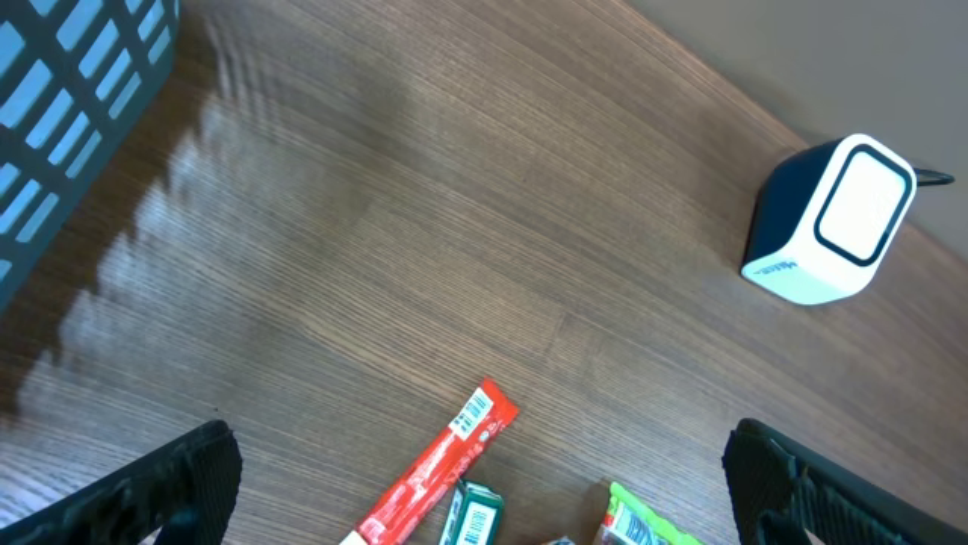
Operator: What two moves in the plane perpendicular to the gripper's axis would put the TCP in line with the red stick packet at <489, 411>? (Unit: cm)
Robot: Right 0.3 cm / down 15.8 cm
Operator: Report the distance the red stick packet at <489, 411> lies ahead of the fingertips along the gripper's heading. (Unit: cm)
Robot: 18.8 cm
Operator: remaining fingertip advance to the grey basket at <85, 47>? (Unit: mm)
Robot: 148 mm
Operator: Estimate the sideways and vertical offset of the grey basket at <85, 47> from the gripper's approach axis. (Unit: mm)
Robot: Left 163 mm / up 68 mm
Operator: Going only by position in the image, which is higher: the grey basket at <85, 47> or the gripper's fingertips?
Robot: The grey basket at <85, 47>
